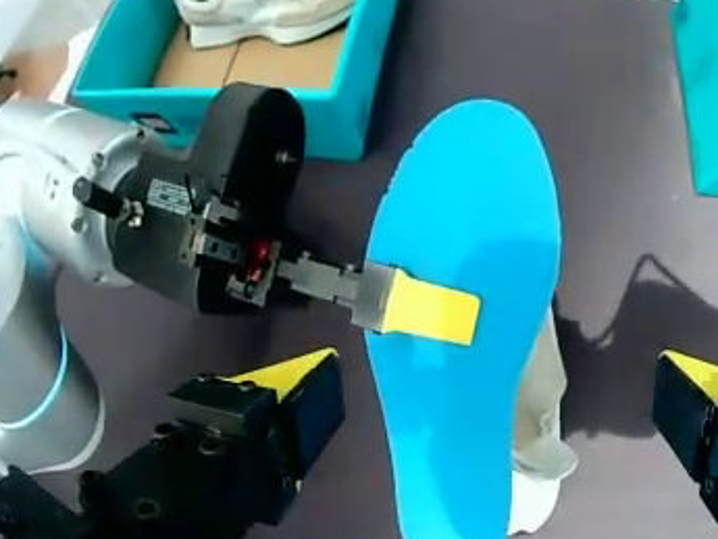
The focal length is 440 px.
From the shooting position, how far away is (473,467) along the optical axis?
0.193 m

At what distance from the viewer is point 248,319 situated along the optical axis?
49.5cm

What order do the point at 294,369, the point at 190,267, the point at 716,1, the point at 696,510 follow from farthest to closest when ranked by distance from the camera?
the point at 696,510, the point at 716,1, the point at 190,267, the point at 294,369

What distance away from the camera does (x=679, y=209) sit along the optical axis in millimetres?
410

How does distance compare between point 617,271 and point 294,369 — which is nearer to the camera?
point 294,369

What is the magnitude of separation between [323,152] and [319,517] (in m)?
0.414

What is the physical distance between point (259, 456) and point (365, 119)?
1.452 feet

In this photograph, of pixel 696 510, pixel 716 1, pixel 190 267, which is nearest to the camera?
pixel 190 267

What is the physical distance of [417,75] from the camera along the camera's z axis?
1.631ft

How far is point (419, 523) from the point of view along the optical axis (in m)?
0.205

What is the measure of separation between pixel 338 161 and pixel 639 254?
1.194 ft

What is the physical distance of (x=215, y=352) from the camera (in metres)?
0.499

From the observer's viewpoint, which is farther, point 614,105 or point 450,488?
point 614,105

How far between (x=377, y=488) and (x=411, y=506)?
0.873 feet

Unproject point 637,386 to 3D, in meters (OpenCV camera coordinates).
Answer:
(0.290, 0.141, 0.398)

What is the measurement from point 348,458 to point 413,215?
347mm

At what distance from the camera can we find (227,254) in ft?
0.536

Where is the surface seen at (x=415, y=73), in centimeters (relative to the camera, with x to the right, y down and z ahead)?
(6.0, -23.8, 49.8)

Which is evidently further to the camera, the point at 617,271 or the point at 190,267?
the point at 617,271

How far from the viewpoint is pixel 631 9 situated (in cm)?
45.4

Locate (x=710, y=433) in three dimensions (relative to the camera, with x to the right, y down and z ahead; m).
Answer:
(0.067, 0.038, 0.064)

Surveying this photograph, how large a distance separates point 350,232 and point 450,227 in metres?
0.297

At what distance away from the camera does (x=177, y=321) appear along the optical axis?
51.4 cm
